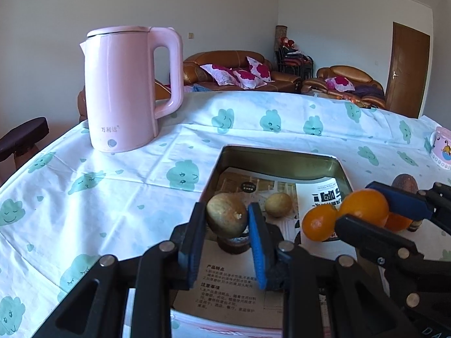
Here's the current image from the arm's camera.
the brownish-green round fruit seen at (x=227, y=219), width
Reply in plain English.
About 2.3 cm, judging by the image.
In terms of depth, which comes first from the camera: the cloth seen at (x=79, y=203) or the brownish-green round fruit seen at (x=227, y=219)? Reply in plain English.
That's the brownish-green round fruit.
